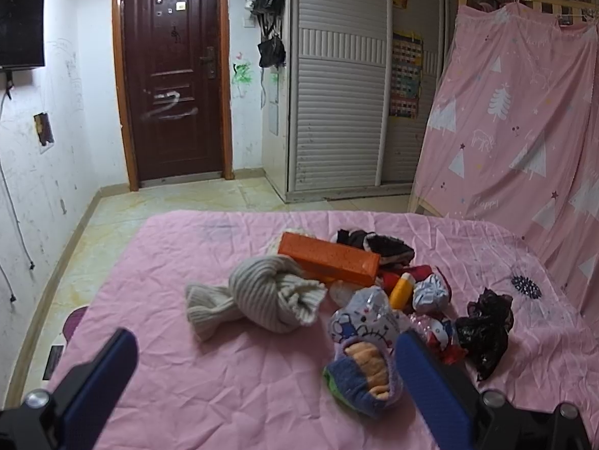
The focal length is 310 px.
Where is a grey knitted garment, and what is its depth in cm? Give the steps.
Position in the image: (267, 291)
Edges: (252, 258), (258, 325)
Size in the image = √((258 − 252)² + (325 − 258)²) = 67 px
Actual size ≈ 5.3 cm
Depth = focal length × actual size ÷ size in the image = 310 × 5.3 ÷ 67 = 24.5 cm
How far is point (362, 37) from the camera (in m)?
1.692
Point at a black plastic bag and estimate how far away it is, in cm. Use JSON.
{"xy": [483, 331], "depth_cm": 20.8}
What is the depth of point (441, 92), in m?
1.442
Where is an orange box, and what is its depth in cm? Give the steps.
Position in the image: (327, 261)
Edges: (278, 250), (376, 273)
Size in the image = √((376 − 278)² + (273 − 250)²) = 101 px
Actual size ≈ 8.9 cm
Depth = focal length × actual size ÷ size in the image = 310 × 8.9 ÷ 101 = 27.3 cm
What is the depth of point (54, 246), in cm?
144.5
